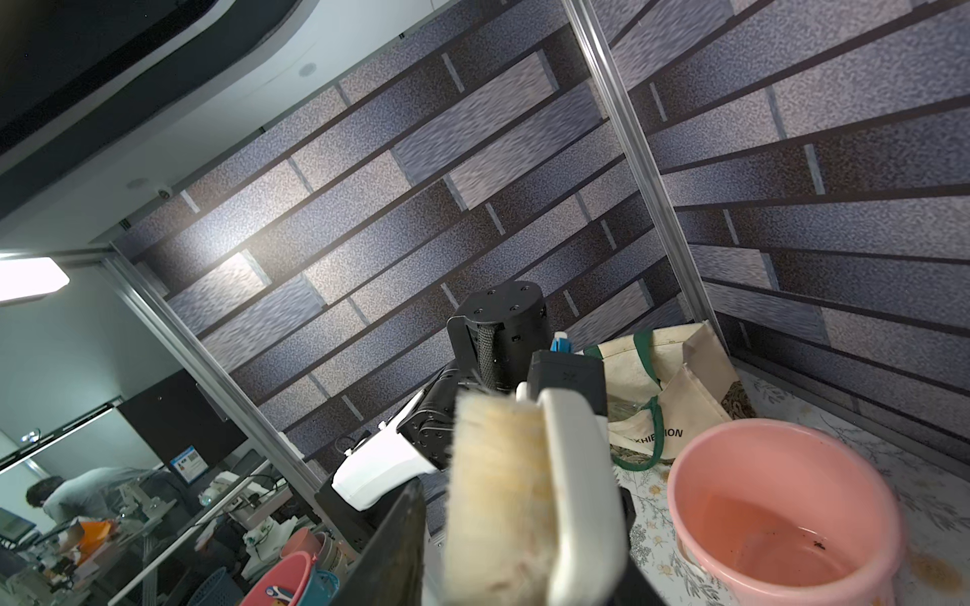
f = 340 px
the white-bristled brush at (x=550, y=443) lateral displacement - Right 1.3 centimeters.
